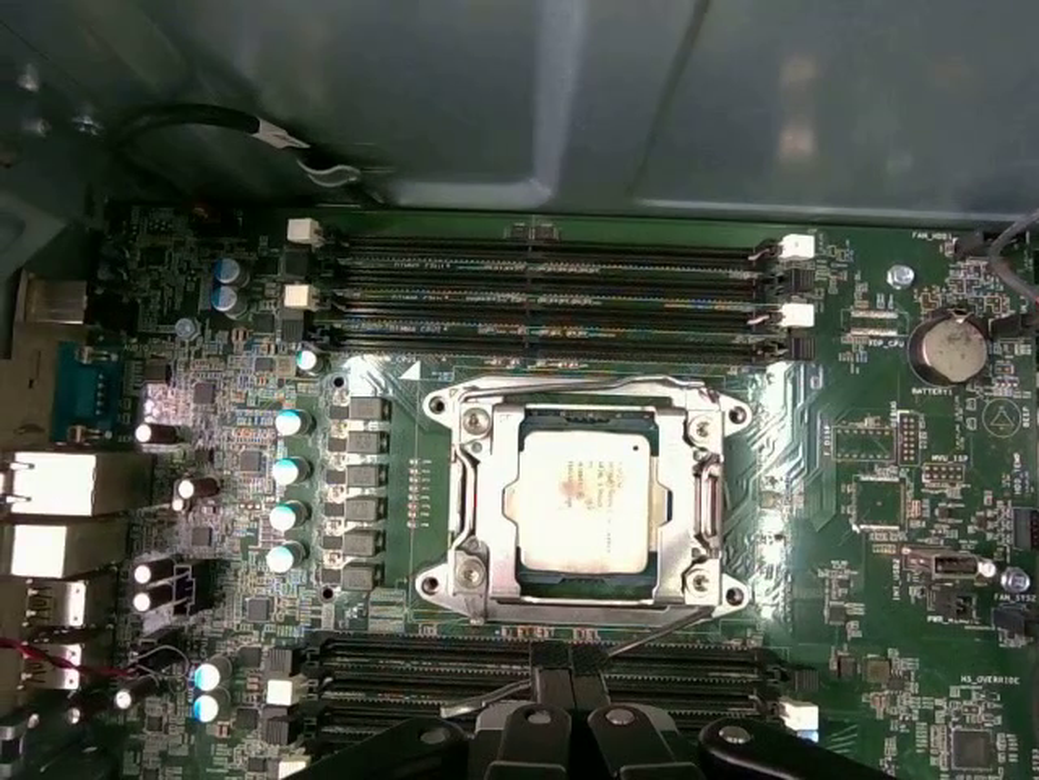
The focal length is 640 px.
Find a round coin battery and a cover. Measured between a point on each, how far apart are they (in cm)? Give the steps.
Round coin battery: at (948, 346), depth ≈ 19.7 cm
Cover: at (708, 488), depth ≈ 19.4 cm
Gap across the image ≈ 8.7 cm
Depth gap = 19.7 - 19.4 = 0.3 cm
Straight-line distance = sqrt(gap across the image^2 + depth gap^2) = sqrt(8.7^2 + 0.3^2) = 8.7 cm
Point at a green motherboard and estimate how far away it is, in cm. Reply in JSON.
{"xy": [877, 563], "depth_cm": 19.9}
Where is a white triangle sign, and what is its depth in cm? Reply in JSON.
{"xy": [1007, 415], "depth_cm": 20.2}
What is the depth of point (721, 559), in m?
0.195
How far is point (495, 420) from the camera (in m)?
0.196
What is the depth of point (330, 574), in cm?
19.9
